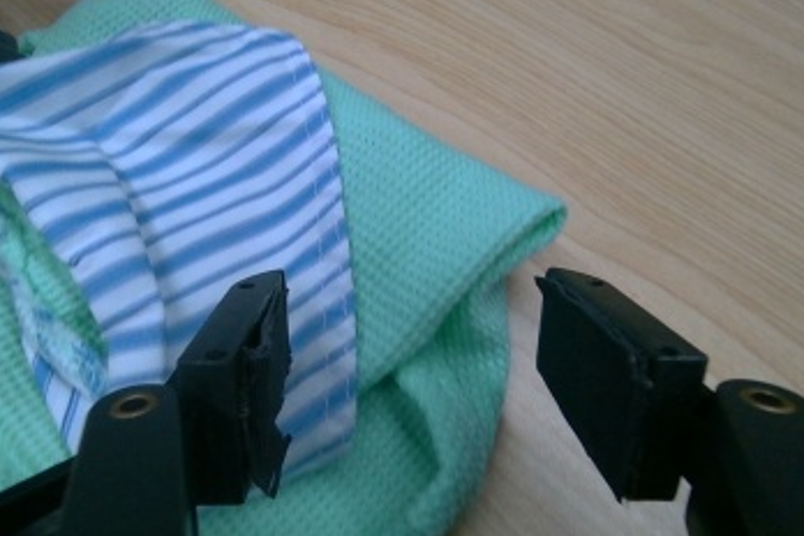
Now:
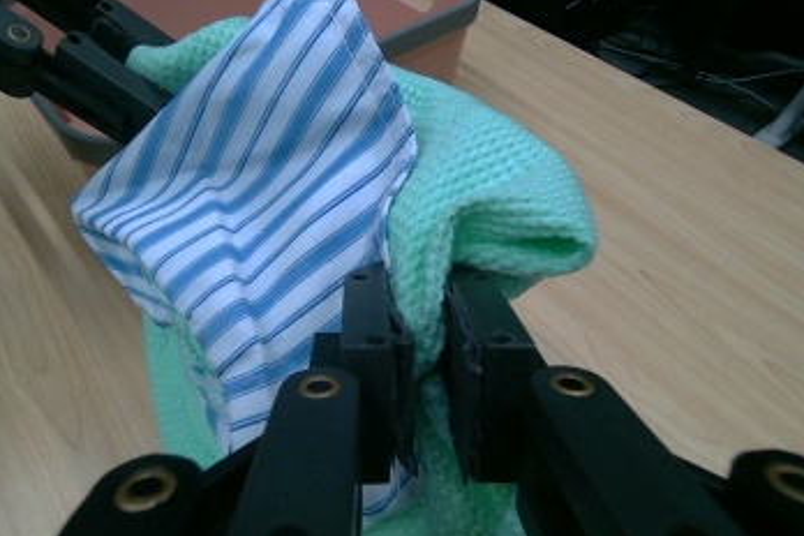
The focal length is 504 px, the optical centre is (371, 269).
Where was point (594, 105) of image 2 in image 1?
out of view
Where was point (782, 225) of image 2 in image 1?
out of view
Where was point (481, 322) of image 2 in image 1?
on the gripper
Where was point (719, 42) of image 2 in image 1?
out of view
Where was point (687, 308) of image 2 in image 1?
out of view
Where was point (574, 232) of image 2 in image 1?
moved
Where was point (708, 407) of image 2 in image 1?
[700, 17]
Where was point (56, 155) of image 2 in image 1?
out of view
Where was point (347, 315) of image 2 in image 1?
on the gripper
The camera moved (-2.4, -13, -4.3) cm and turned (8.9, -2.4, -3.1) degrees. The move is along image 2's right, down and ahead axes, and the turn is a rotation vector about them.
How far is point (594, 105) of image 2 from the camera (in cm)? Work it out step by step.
Same point in image 1: out of view, so can't triangulate
Depth by eye ≈ 40.3 cm
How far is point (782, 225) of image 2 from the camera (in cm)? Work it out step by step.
Same point in image 1: out of view, so can't triangulate
Depth by eye ≈ 32.7 cm
